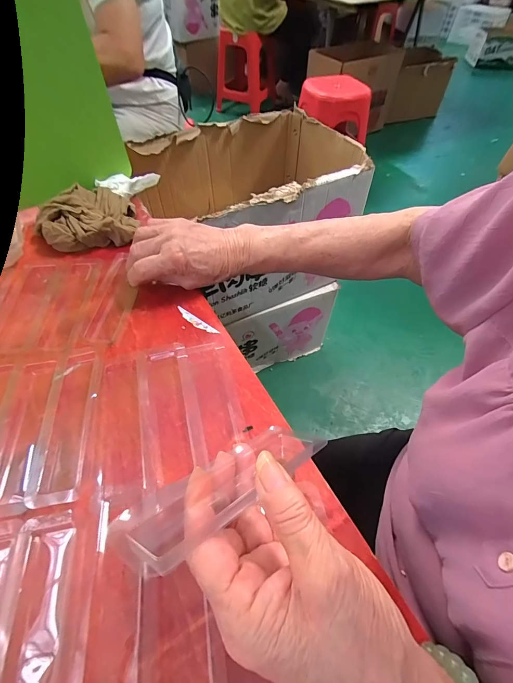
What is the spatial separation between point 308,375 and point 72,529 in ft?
3.055

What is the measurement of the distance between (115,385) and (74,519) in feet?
0.362

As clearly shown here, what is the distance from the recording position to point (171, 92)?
35.81 inches

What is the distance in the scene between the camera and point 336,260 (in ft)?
1.185

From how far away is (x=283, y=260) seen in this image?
0.359 m

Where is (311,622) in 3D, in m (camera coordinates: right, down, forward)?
(0.023, 0.115, 0.128)

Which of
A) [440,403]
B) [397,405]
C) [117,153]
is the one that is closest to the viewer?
[440,403]

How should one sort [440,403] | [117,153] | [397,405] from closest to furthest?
[440,403], [117,153], [397,405]

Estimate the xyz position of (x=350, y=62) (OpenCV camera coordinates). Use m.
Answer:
(0.518, -1.541, 1.735)

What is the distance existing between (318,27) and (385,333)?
6.710ft

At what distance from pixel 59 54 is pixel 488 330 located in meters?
0.529

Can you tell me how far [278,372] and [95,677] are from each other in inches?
36.42

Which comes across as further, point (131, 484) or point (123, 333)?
point (123, 333)

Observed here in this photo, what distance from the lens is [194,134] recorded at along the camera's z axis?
0.765 metres

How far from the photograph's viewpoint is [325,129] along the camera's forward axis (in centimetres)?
76.4

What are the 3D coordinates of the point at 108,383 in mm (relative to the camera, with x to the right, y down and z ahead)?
(-139, 39, 296)

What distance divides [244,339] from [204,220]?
15.91 inches

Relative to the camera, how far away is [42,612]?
204mm

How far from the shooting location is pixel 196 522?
16.7 centimetres

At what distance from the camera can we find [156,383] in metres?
0.299

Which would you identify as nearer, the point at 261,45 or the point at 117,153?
the point at 117,153

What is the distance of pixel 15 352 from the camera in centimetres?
31.1

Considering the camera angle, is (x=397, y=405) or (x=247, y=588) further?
(x=397, y=405)
